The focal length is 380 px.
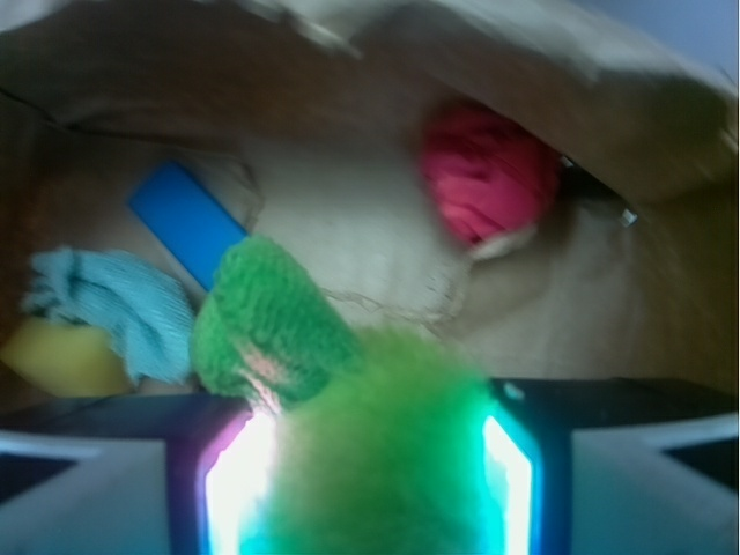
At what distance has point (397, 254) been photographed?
194mm

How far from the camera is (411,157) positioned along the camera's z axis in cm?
19.4

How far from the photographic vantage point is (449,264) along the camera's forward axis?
0.636 feet

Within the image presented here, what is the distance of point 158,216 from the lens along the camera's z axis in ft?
0.62

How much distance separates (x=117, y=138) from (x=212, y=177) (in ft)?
0.19

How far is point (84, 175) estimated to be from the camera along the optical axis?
0.639ft

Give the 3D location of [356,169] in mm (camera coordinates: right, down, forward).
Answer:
(3, -59, 198)

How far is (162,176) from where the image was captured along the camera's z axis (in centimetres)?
19.3

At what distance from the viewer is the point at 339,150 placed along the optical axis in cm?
19.4

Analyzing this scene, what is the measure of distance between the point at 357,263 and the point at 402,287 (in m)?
0.03

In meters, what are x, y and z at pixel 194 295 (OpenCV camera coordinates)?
(-0.077, 0.006, 0.187)

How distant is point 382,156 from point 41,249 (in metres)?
0.18

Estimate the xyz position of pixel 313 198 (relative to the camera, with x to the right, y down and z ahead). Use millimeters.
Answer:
(-19, -44, 198)

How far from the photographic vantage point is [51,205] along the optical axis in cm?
19.1

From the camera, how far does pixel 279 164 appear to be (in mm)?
199

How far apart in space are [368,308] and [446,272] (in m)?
0.04

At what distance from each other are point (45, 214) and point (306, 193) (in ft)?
0.46

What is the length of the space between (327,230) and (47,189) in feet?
0.50
